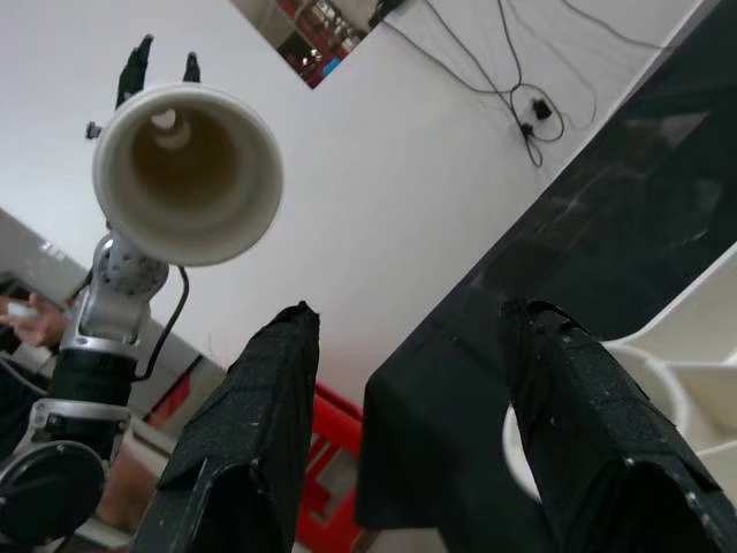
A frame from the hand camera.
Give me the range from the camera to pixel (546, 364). It's roughly 7.7 cm from the lens.
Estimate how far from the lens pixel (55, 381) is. Looks like 33.8 cm.
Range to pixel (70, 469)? 31.0 cm.
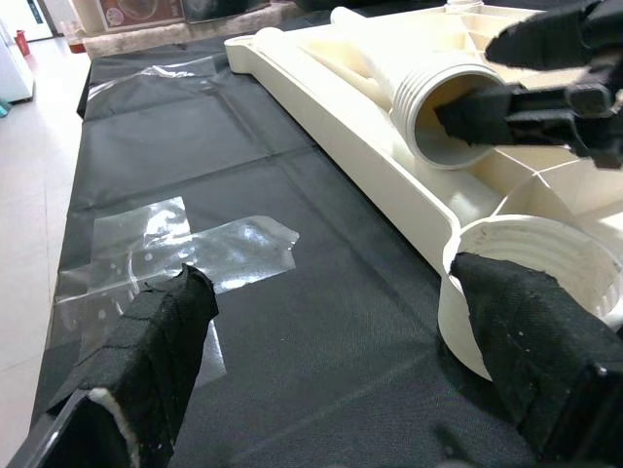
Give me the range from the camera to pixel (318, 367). It's roughly 16.2 cm from the lens.
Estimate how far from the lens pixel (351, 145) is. Looks like 26.2 cm.
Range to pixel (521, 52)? 16.8 cm.
